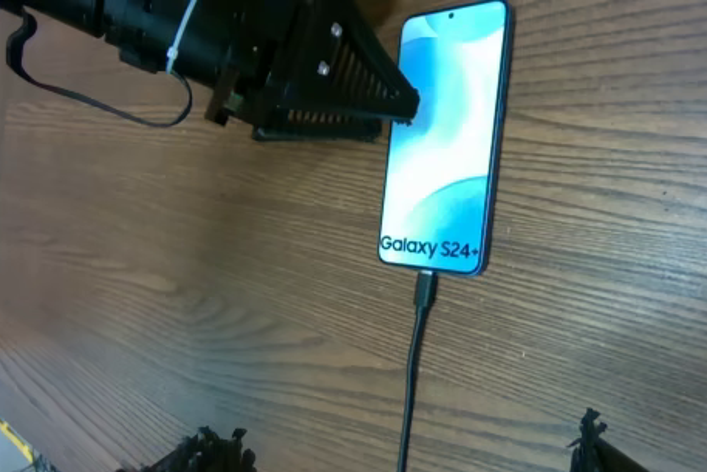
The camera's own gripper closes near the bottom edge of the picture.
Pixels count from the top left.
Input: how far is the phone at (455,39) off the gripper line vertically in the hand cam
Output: up: 7.6 centimeters
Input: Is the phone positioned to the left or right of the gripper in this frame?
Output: right
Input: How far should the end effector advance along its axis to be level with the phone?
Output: 25.6 centimeters
